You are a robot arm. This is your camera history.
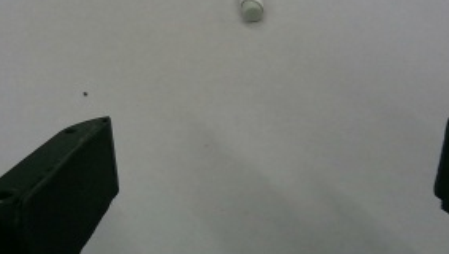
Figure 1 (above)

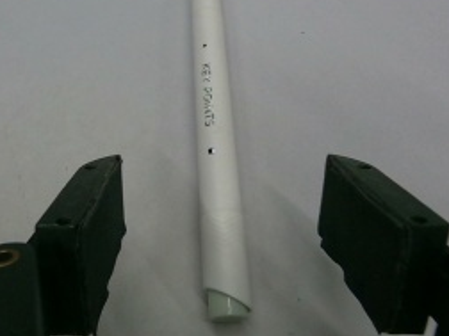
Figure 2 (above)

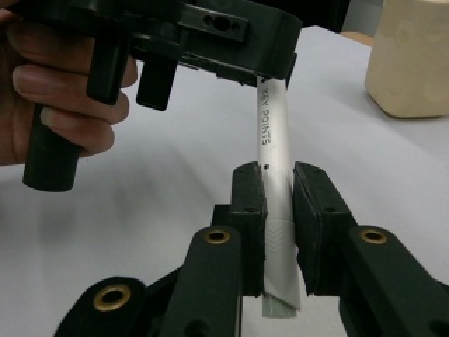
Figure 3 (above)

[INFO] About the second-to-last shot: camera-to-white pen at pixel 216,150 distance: 4.7 in
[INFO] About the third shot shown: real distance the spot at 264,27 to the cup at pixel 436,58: 8.8 in
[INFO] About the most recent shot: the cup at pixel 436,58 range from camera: 9.8 in
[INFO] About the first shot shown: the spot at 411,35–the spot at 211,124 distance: 4.5 in
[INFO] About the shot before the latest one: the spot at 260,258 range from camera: 4.5 in
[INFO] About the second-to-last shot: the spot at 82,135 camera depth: 5.3 in
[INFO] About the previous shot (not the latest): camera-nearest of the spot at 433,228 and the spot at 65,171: the spot at 433,228
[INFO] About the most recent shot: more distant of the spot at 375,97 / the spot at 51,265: the spot at 375,97
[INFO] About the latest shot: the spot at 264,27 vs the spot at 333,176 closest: the spot at 264,27
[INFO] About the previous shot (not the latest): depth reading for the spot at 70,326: 2.6 in
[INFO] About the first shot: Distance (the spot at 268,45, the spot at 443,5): 4.1 in
